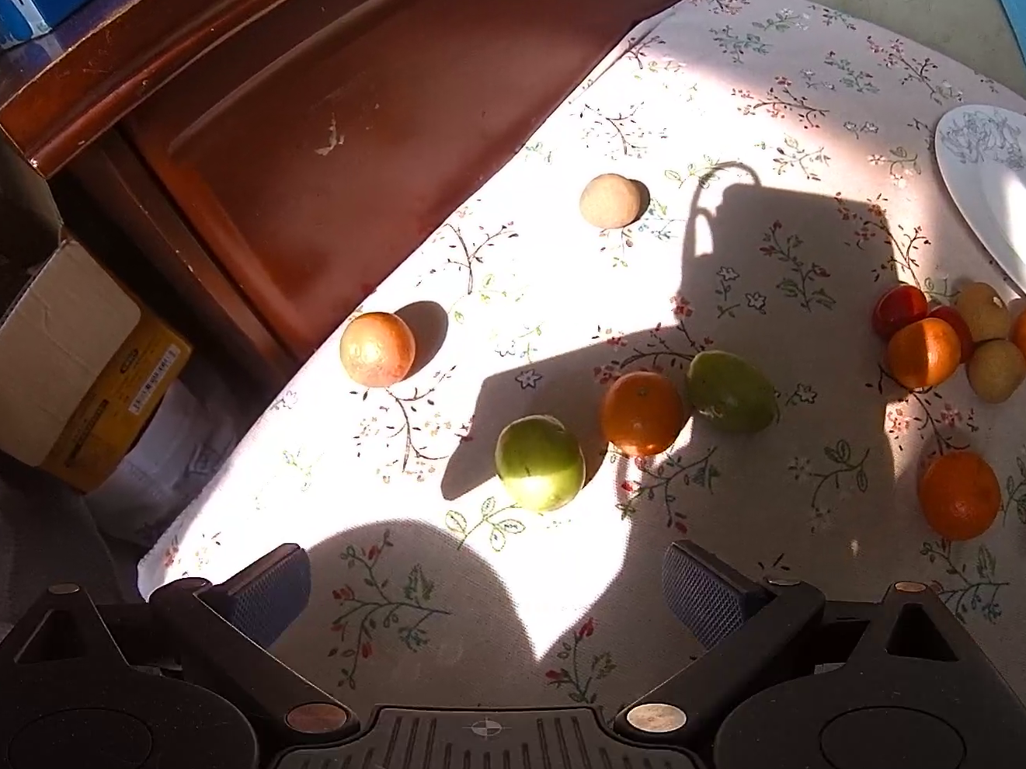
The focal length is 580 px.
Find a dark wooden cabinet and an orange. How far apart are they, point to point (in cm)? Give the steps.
Dark wooden cabinet: pixel (331, 105), depth ≈ 20.3 cm
Orange: pixel (642, 412), depth ≈ 19.3 cm
Difference across the image ≈ 16.8 cm
Depth difference = 20.3 − 19.3 = 1.0 cm
Distance = √(difference across the image² + depth difference²) = √(16.8² + 1.0²) = 16.8 cm
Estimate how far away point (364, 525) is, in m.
0.214
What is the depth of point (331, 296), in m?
0.261
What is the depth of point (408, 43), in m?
0.213
